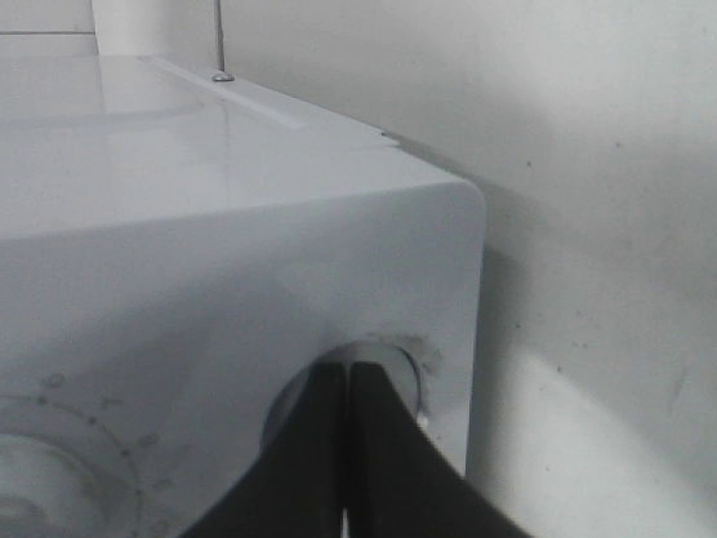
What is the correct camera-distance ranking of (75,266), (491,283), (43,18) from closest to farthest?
(75,266) < (491,283) < (43,18)

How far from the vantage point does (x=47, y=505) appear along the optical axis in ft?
0.285

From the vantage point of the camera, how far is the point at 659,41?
105 millimetres

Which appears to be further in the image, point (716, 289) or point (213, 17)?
point (213, 17)

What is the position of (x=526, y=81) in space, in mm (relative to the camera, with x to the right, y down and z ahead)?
(35, -39, 135)

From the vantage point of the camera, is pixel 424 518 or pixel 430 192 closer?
pixel 424 518

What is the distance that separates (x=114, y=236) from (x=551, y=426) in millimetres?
99

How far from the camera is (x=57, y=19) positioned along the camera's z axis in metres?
0.754

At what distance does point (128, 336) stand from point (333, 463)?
3.9cm

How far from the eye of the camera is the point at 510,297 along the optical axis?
15.0cm

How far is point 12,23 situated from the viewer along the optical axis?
28.69 inches

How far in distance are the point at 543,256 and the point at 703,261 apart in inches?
1.46

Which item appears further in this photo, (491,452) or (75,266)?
(491,452)

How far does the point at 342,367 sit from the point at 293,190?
3.3cm

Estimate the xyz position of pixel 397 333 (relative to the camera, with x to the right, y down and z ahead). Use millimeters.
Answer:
(7, 12, 124)

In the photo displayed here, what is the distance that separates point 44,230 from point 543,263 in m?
0.096

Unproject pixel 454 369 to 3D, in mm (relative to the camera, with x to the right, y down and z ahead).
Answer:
(20, 21, 133)

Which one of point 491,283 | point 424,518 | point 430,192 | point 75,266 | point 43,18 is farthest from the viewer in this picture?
point 43,18

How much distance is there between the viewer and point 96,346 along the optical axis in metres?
0.098

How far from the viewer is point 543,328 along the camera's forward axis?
0.461ft

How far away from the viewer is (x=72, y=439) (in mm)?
99

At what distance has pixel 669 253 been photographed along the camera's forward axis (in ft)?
0.358

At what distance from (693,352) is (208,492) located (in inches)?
3.32
